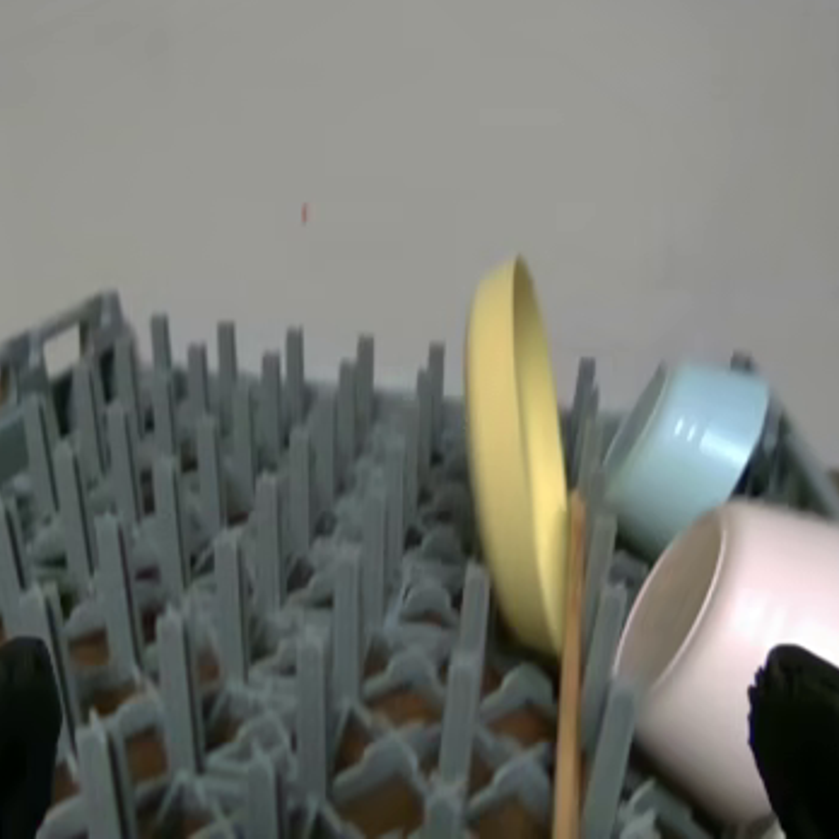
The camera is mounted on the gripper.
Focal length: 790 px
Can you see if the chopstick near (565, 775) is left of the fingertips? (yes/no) no
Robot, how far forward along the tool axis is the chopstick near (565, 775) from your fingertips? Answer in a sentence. The forward distance from the fingertips along the approach axis to the chopstick near (565, 775) is 12.4 cm.
